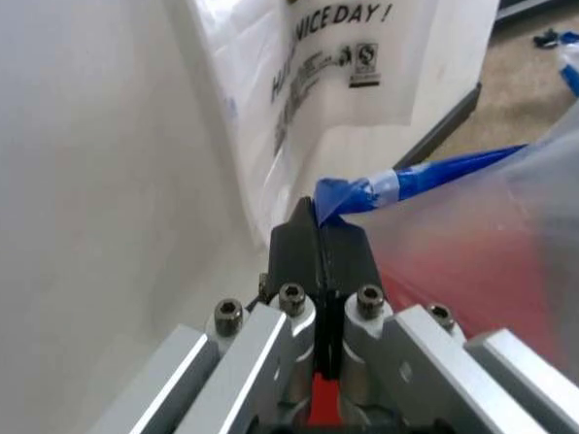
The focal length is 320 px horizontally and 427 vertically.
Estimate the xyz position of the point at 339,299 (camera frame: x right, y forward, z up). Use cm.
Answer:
(1.6, 10.0, -1.9)

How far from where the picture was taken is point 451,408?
0.064 m

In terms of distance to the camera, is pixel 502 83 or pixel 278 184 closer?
pixel 278 184

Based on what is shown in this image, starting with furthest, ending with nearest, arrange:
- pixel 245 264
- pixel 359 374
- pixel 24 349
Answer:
pixel 245 264 → pixel 24 349 → pixel 359 374

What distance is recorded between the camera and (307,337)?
0.092m

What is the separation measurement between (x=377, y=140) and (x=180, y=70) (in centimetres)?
36.4

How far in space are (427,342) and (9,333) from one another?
0.351 meters

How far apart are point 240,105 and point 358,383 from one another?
175 millimetres

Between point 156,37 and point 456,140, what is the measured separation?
660 mm

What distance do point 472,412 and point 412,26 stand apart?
1.157 feet

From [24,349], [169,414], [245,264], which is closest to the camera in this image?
[169,414]

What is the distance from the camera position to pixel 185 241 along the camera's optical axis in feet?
1.192

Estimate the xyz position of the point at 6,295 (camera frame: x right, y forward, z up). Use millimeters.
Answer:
(-238, 260, -50)

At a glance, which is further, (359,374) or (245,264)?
(245,264)

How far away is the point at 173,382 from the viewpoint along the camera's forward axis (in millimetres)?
68

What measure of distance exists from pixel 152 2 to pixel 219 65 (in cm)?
8.5

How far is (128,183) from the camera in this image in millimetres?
290

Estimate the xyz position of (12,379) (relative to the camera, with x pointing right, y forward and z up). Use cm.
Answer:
(-26.4, 29.5, -11.6)

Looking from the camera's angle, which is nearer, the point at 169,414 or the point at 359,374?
the point at 169,414

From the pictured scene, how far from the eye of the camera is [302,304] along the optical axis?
0.093m

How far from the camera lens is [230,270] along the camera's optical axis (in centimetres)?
44.1

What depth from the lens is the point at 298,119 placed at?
0.365 metres

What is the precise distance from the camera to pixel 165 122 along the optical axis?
28.8 cm
